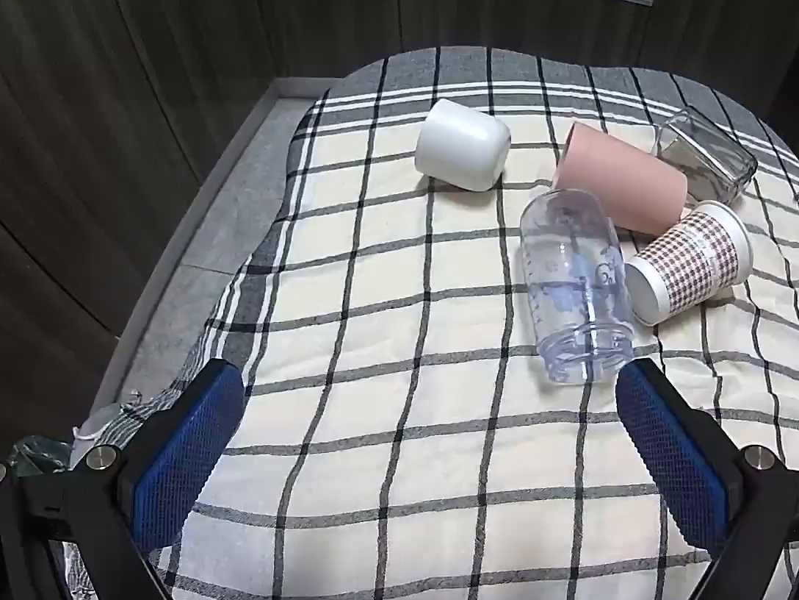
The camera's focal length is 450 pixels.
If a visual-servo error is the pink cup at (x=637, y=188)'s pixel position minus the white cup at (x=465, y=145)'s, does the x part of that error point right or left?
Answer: right
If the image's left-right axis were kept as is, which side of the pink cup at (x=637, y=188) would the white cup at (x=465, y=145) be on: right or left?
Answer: left
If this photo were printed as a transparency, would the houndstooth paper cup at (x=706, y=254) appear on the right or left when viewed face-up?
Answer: right
